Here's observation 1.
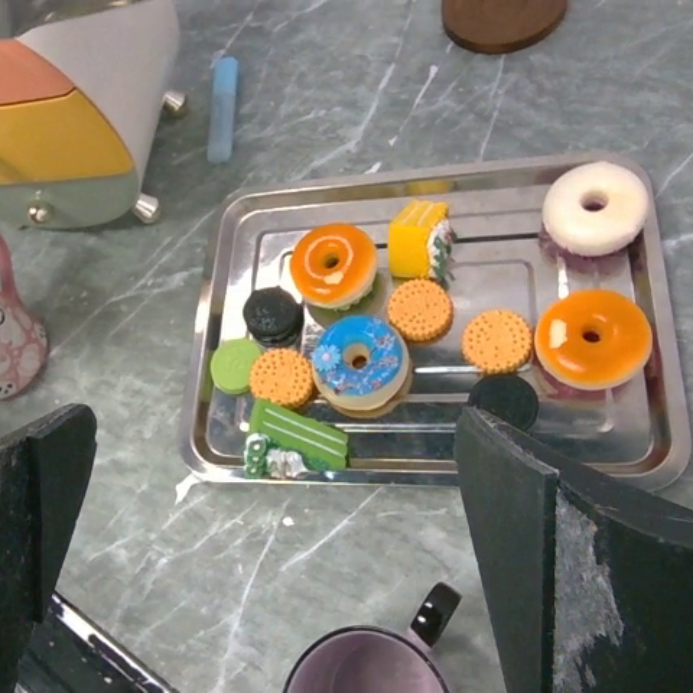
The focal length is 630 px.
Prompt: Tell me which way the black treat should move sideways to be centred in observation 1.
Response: Left

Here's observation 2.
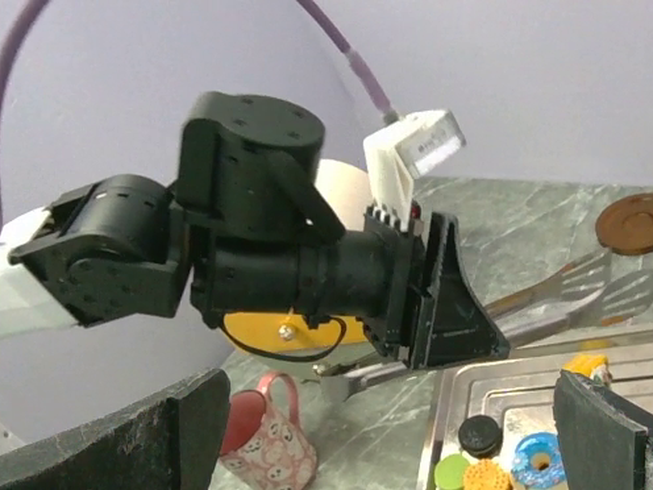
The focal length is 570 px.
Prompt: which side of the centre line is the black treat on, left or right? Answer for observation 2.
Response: Right

